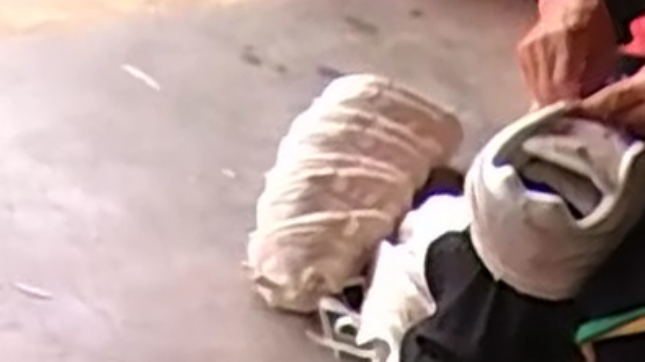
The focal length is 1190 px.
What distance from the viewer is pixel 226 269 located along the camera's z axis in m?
1.464

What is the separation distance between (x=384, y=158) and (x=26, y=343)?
1.708 feet

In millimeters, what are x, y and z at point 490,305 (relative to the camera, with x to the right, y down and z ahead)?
(132, 98, 932)

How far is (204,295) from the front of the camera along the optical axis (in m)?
1.452

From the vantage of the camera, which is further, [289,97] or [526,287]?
[289,97]

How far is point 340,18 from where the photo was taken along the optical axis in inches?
74.04

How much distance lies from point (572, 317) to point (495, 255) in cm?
9.4

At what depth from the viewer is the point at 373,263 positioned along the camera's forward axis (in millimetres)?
1396

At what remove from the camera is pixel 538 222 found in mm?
847

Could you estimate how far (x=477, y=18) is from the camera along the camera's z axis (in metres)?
2.056

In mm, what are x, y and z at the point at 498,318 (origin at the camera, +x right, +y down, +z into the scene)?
(139, 109, 939)

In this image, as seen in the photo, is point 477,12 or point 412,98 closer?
point 412,98

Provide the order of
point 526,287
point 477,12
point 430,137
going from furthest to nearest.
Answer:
point 477,12 > point 430,137 > point 526,287

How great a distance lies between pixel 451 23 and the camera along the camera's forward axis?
81.18 inches

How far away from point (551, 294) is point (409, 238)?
1.772 ft

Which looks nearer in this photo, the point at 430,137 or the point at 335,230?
the point at 335,230

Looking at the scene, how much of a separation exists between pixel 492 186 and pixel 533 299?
0.111 metres

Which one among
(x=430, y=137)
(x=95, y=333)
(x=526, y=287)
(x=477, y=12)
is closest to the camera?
(x=526, y=287)

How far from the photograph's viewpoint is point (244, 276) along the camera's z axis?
1466 mm

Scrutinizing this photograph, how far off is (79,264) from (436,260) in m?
0.548

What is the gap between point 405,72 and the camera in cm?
178.0

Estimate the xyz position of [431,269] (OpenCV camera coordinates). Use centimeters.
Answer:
(9.8, 8.0, 106.5)

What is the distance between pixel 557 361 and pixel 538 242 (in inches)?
5.48
